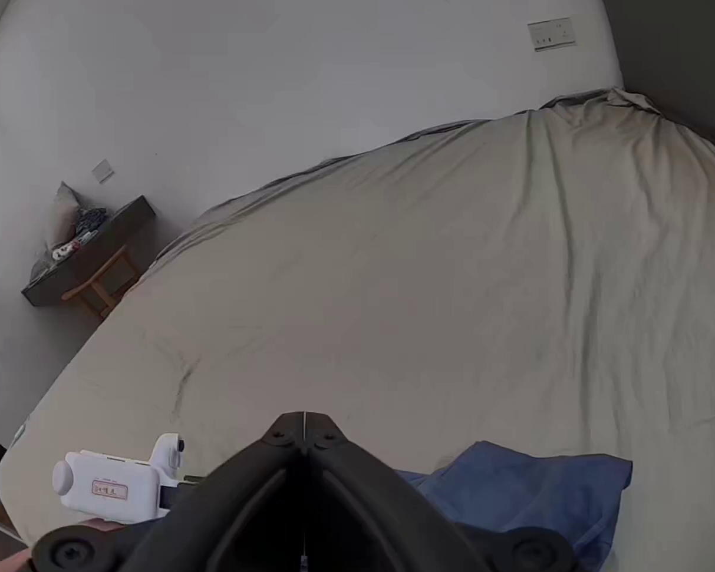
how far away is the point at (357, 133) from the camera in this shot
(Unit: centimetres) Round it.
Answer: 120 cm
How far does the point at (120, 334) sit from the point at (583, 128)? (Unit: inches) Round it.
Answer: 59 in
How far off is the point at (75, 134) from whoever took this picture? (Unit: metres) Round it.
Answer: 1.26 m
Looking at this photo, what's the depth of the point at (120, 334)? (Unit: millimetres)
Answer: 837 mm
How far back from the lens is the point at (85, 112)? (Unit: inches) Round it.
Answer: 46 in
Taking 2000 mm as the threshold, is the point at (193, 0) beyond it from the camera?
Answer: Nope
